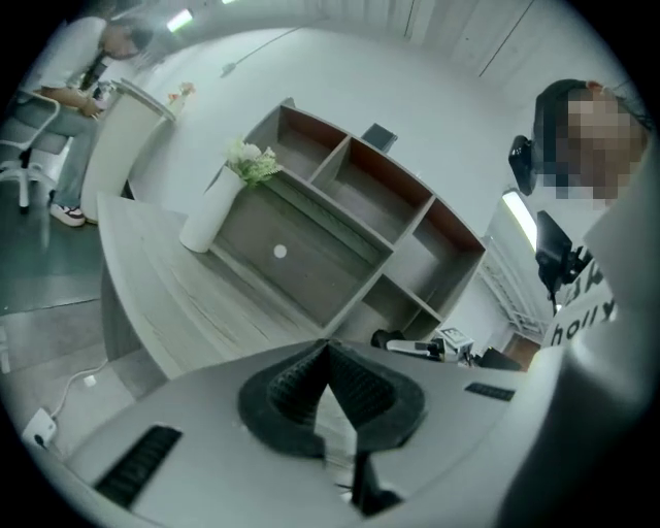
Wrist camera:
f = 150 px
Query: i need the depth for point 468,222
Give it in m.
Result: 0.495 m
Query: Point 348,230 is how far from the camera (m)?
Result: 0.514 m
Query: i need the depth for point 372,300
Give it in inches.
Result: 21.1 in
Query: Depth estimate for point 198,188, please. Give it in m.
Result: 0.612 m
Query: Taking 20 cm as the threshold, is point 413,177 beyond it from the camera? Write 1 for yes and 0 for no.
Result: 1
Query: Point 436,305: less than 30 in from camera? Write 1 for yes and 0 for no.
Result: 1
